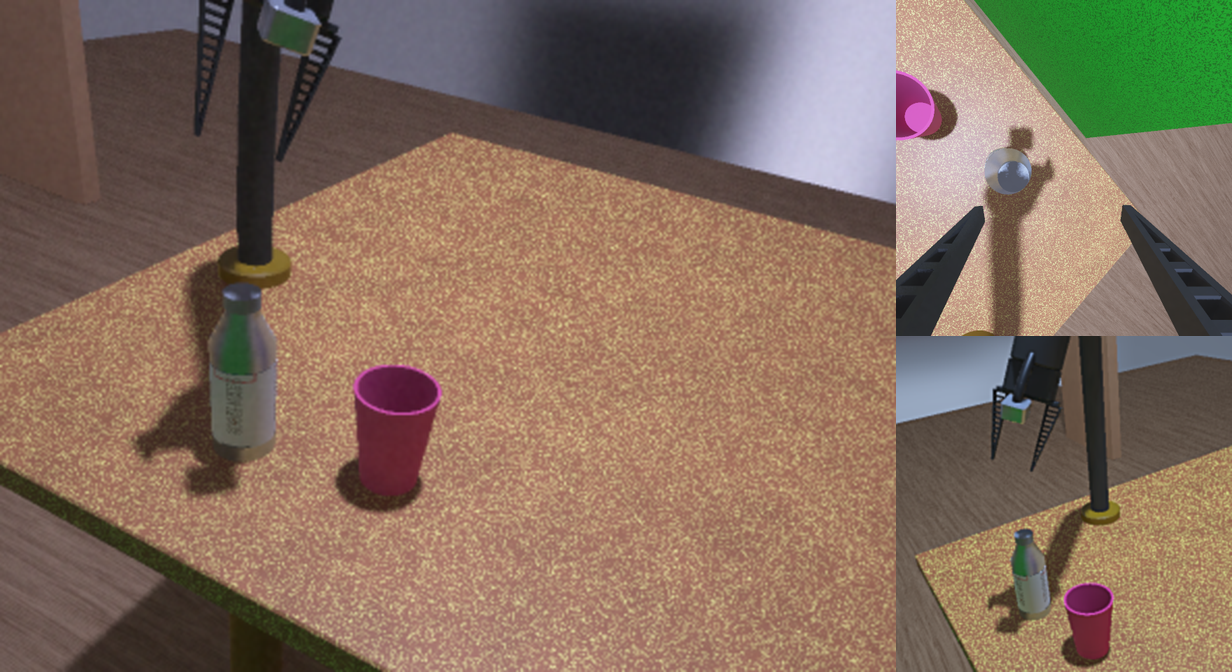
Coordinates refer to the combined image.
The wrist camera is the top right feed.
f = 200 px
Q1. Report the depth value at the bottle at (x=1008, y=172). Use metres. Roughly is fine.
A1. 0.19 metres

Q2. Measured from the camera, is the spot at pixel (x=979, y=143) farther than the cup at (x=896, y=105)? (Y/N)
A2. Y

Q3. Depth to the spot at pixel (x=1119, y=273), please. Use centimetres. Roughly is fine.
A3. 147 centimetres

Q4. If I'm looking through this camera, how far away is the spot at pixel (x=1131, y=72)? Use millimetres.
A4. 643 millimetres

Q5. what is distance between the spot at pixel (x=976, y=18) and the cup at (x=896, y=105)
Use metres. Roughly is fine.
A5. 0.18 metres

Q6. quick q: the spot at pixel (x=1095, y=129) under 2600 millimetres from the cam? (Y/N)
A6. Y

